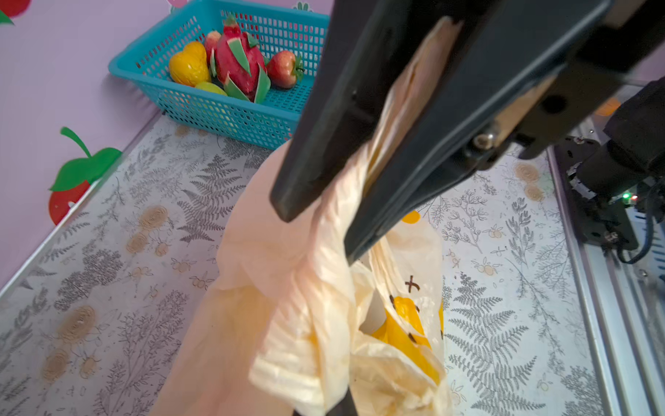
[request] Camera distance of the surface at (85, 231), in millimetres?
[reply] The camera is 350 millimetres from the surface at (85, 231).
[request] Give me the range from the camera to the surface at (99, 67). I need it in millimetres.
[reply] I'd estimate 401 millimetres.
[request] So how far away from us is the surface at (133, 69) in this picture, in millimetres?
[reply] The surface at (133, 69) sits about 405 millimetres away.
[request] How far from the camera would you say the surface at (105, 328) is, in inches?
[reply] The surface at (105, 328) sits about 11.1 inches away.
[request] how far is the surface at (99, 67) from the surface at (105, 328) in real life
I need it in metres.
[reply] That's roughly 0.383 metres.
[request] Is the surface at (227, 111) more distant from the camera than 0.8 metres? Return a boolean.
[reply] False
